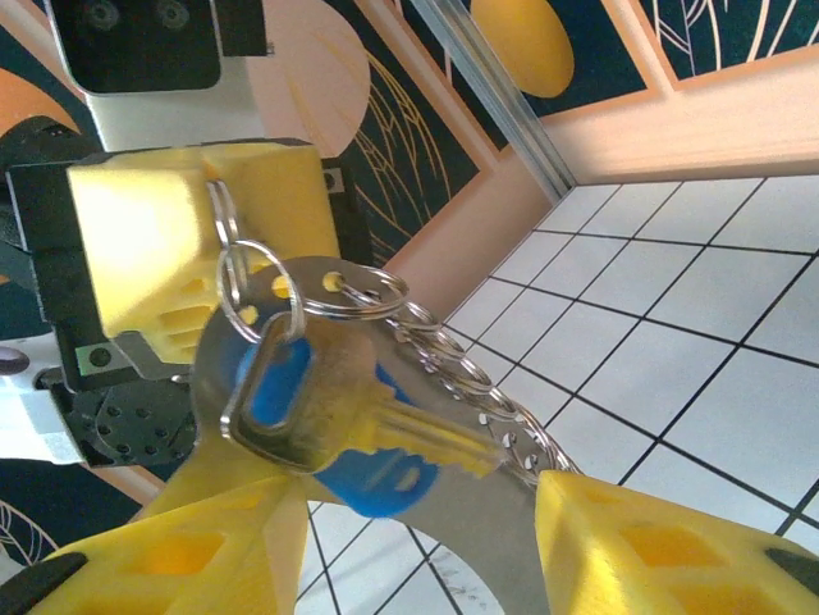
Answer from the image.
Operator: How far is the blue-headed key at (320, 397) from the end effector fingertips?
Robot: 2.9 cm
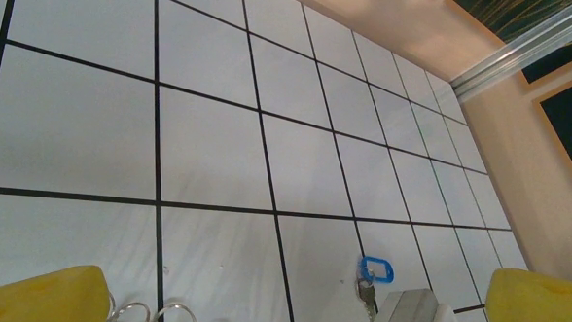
Operator: How far is the blue key at (375, 271) from the end effector fingertips?
Robot: 29.4 cm
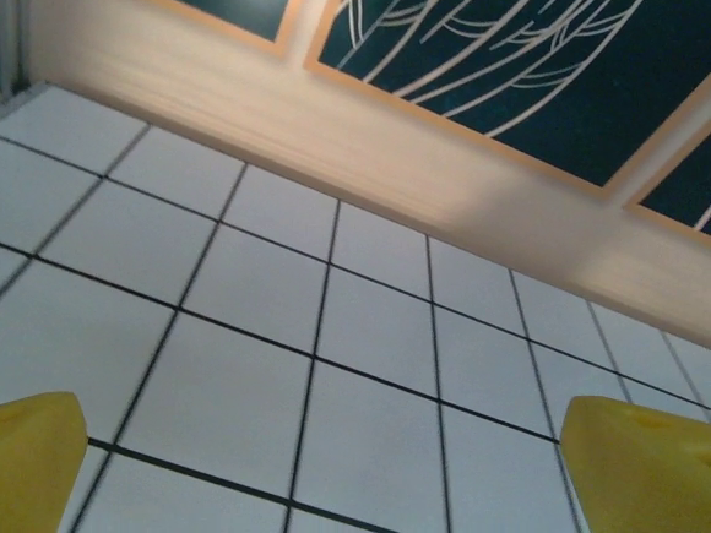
Operator: How far is the back kerb at (416, 177) from the end effector fingertips?
Robot: 42.7 cm
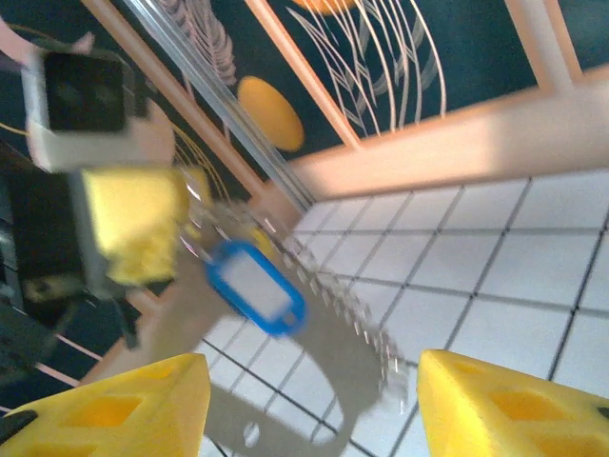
Operator: How far is the key at (255, 287) from the end effector fingertips?
Robot: 5.1 cm
